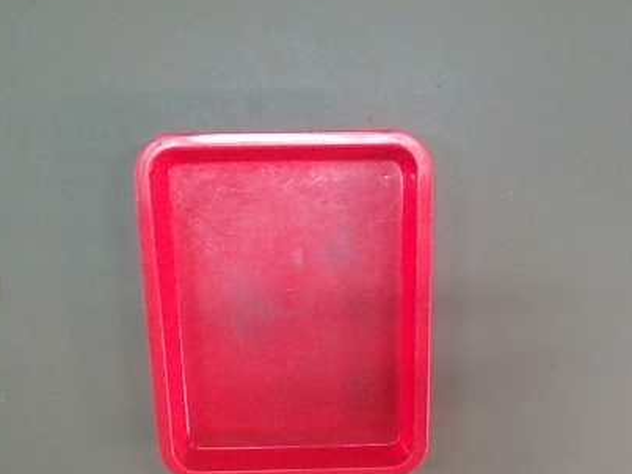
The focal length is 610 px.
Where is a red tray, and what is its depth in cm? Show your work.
Position in the image: (286, 240)
Endpoints: (147, 310), (429, 304)
Span in pixels = √((429 - 147)² + (310 - 304)²) = 282 px
True span ≈ 26.4 cm
Distance from the camera = focal length · true span / span in pixels = 610 · 26.4 / 282 = 57.1 cm
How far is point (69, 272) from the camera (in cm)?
58.5
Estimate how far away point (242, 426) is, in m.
0.622
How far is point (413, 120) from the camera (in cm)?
55.9
